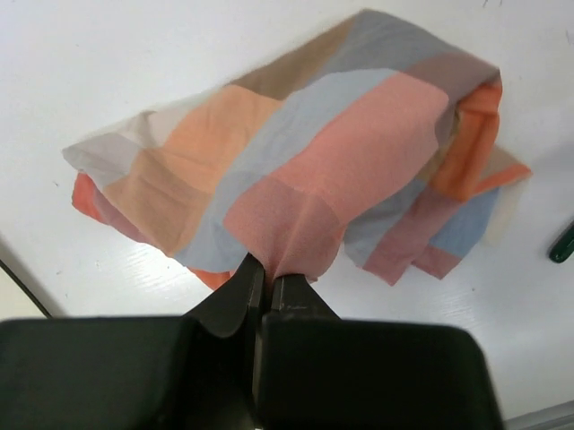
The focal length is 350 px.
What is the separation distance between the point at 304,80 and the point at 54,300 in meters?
0.351

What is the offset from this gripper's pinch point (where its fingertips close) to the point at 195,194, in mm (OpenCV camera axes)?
(-82, -39, 191)

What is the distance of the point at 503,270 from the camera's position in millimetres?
344

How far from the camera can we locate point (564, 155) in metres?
0.337

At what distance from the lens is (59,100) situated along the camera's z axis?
1.222 ft

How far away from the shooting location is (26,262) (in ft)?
1.251

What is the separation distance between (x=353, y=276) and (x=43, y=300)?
1.102 feet

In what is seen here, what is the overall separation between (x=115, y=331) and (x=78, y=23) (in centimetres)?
44.4

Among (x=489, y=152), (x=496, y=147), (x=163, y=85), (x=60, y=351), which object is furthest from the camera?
(x=163, y=85)

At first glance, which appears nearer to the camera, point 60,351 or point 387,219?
point 60,351

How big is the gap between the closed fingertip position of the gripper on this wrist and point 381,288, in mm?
234

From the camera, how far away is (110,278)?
37.5cm

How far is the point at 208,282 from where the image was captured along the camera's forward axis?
1.166 feet

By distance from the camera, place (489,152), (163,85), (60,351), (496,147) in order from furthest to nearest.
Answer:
(163,85)
(496,147)
(489,152)
(60,351)

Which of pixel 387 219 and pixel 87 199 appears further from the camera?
pixel 87 199

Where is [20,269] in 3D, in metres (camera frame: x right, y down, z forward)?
(-0.293, 0.056, 0.382)

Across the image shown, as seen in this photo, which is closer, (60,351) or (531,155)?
(60,351)

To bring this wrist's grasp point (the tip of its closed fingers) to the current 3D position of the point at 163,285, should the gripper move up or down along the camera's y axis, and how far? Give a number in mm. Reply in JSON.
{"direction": "down", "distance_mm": 54}

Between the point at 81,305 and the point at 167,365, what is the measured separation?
412mm

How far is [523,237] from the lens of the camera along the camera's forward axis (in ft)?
1.122

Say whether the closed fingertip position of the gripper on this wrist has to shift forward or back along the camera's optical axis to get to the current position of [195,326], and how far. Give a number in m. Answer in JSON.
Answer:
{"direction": "back", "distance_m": 0.109}

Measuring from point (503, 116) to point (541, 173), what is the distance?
6.6 cm

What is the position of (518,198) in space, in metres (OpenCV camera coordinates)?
(0.225, -0.019, 0.339)

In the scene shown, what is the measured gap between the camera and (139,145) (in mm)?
348

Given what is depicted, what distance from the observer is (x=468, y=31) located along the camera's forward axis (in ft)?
1.111

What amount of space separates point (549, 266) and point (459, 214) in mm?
109

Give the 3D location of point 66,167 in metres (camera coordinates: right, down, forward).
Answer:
(-0.237, -0.054, 0.375)
